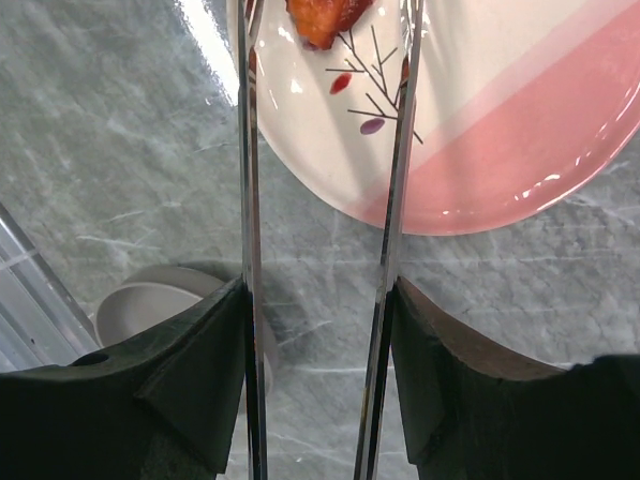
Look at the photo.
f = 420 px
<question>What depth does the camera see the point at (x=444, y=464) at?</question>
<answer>74 mm.</answer>
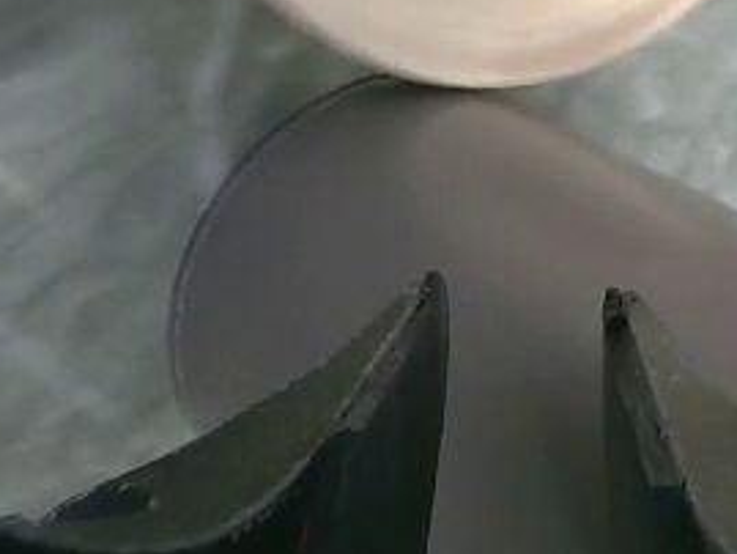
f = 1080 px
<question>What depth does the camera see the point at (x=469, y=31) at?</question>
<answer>229 mm.</answer>
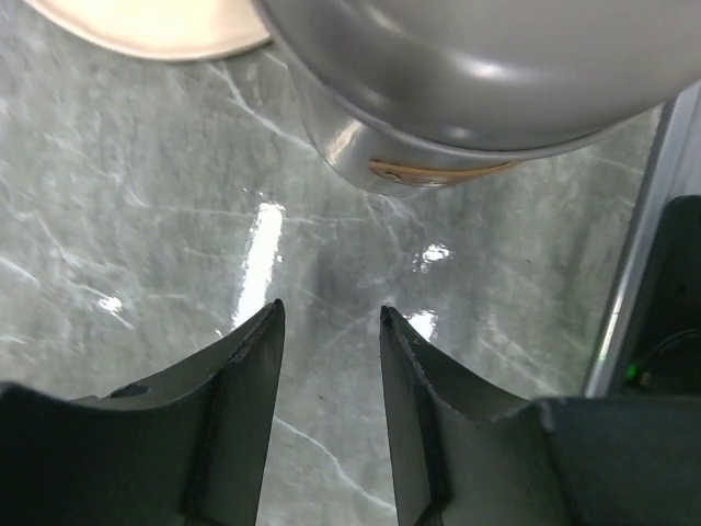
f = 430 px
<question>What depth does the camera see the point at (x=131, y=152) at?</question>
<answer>223 mm.</answer>
